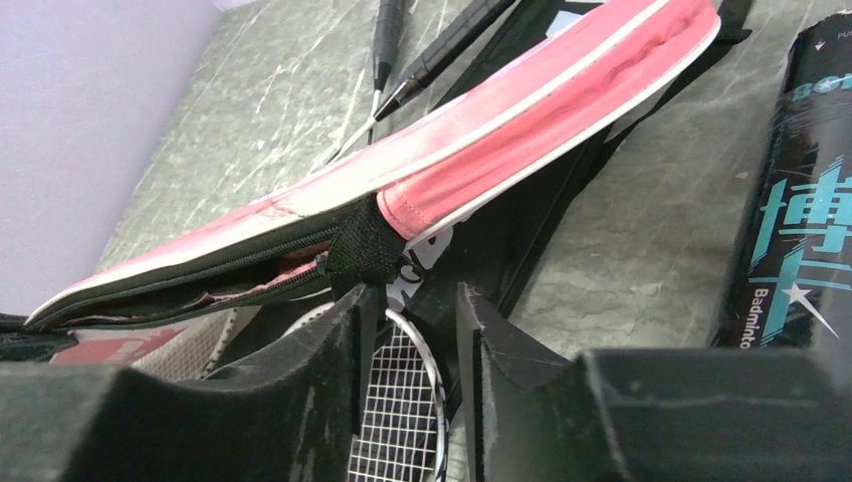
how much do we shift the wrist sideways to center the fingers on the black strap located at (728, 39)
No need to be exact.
Right: 0.20 metres
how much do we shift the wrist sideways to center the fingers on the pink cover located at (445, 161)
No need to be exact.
Right: 0.01 metres
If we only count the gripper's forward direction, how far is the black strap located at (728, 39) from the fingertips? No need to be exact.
0.20 metres
